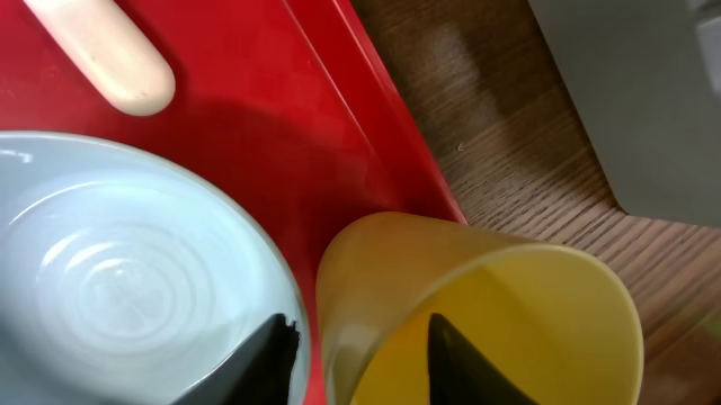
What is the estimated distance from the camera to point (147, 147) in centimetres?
12.4

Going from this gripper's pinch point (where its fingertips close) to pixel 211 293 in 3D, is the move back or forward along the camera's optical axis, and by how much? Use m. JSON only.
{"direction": "forward", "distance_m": 0.038}

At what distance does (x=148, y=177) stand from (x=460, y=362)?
0.10 metres

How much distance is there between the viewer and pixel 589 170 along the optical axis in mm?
177

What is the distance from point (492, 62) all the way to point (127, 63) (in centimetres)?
13.5

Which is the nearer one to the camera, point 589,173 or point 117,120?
point 117,120

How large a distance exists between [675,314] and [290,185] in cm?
23.7

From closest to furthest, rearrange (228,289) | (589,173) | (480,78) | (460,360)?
1. (460,360)
2. (228,289)
3. (480,78)
4. (589,173)

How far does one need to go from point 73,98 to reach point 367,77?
96 mm

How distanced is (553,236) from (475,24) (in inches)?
4.20

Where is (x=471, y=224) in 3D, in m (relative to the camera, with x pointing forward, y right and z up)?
(0.164, 0.050, -0.009)

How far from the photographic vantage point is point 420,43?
0.470 feet

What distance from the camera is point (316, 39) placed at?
0.13m

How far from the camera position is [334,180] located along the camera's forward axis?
144 mm

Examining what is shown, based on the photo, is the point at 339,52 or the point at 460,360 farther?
the point at 339,52

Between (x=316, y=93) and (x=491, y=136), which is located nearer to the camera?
(x=316, y=93)

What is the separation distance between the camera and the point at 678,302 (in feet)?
0.70

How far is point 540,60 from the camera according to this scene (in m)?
0.16

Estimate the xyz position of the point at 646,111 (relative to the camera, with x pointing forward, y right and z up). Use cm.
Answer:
(14.3, 11.3, 3.7)

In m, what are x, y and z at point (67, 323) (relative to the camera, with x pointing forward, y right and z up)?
(0.125, -0.102, -0.041)

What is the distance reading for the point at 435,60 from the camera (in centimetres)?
14.6

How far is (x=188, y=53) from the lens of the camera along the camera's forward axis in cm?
12.2

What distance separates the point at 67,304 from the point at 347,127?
0.380ft

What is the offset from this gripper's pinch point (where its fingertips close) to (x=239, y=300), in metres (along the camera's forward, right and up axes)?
(0.038, -0.043, -0.002)

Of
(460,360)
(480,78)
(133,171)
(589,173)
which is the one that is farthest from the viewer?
(589,173)

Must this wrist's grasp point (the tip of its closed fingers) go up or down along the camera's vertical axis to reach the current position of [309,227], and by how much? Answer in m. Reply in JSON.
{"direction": "up", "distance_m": 0.024}

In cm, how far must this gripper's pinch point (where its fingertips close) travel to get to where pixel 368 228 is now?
4.1
